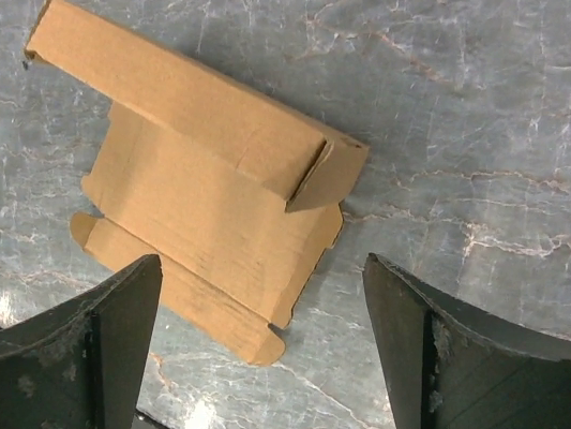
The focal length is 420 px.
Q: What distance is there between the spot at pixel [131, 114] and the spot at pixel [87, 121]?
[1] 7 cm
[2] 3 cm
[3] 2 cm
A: 2
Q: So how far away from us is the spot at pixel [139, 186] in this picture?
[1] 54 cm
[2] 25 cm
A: 2
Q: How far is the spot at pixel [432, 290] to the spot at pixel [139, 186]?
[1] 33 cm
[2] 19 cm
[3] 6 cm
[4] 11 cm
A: 2
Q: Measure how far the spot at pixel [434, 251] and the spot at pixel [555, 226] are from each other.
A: 5 cm
